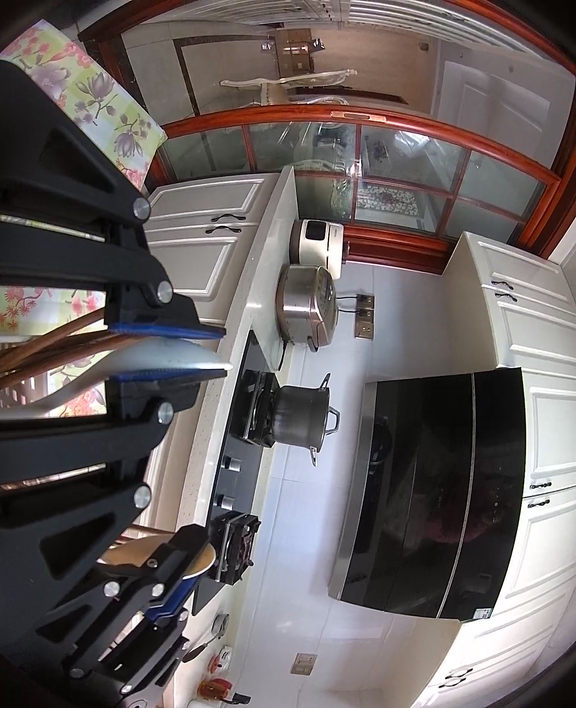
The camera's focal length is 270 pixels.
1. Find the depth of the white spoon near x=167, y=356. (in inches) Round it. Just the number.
4
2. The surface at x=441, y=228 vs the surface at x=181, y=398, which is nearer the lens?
surface at x=181, y=398
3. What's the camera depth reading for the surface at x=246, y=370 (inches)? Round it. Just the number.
28
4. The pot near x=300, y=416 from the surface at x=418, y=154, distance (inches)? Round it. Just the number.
48
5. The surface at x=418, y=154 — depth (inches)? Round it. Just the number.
34
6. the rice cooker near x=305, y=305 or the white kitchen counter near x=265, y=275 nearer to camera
white kitchen counter
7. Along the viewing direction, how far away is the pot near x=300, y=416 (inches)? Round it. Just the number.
30
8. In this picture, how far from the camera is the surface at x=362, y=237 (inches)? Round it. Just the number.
55
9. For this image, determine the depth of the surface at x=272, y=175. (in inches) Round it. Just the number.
38
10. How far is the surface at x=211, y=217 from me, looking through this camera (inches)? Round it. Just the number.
35
